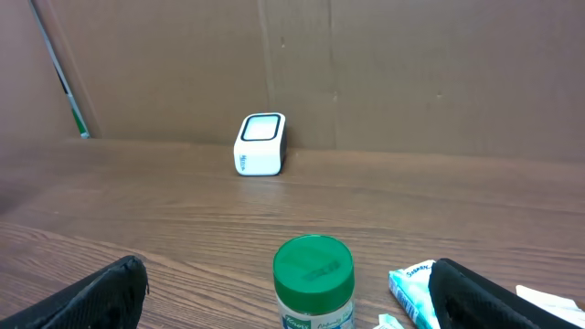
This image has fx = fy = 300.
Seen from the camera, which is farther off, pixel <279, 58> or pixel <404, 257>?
Pixel <279, 58>.
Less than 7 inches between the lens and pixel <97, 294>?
Yes.
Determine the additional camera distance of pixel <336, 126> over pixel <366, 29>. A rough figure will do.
Roughly 4 inches.
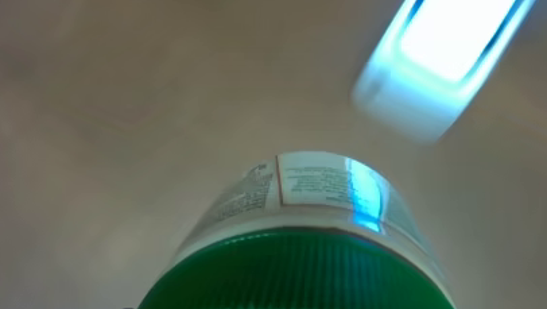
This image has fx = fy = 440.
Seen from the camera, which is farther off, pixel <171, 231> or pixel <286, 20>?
Pixel <286, 20>.
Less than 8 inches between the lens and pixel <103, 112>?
No.
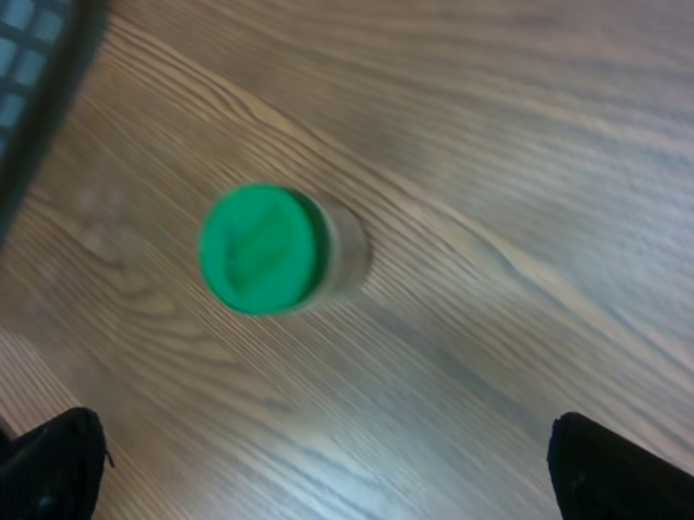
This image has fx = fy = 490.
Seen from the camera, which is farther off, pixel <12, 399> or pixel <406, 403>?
Pixel <12, 399>.
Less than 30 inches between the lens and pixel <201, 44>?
Yes.
